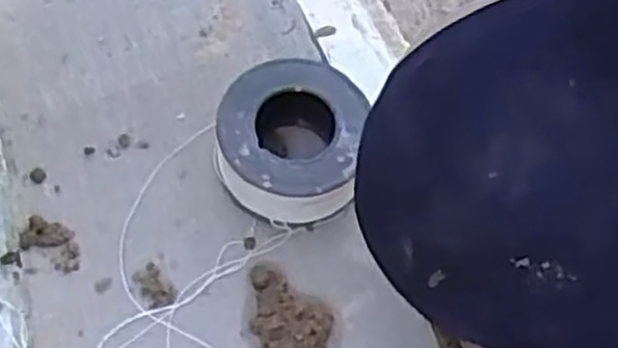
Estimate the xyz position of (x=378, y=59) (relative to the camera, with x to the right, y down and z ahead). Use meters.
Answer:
(0.049, -0.081, 0.574)

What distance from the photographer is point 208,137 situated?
473mm

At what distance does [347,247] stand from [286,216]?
0.124ft

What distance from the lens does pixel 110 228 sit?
0.447 m

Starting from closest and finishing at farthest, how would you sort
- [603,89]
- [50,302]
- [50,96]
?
1. [603,89]
2. [50,302]
3. [50,96]

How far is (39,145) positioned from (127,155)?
0.165ft

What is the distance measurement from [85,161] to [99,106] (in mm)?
36

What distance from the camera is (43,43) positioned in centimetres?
49.5

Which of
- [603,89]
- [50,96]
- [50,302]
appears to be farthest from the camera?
[50,96]

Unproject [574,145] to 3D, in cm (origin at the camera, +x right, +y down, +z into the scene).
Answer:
(7.9, -0.8, 24.3)

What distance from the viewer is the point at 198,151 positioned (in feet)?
1.544

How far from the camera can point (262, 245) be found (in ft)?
1.467

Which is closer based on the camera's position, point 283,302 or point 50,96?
point 283,302

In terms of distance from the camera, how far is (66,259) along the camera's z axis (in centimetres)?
43.8

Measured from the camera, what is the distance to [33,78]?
0.483 m

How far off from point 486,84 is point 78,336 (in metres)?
0.264

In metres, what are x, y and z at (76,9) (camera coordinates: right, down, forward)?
(-0.147, -0.104, 0.509)

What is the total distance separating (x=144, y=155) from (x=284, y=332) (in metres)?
0.132

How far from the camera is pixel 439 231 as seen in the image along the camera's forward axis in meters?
0.260

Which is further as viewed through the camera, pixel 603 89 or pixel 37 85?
pixel 37 85

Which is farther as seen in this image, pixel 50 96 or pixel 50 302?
pixel 50 96

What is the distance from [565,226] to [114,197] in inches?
11.05

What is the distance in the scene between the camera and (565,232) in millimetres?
245
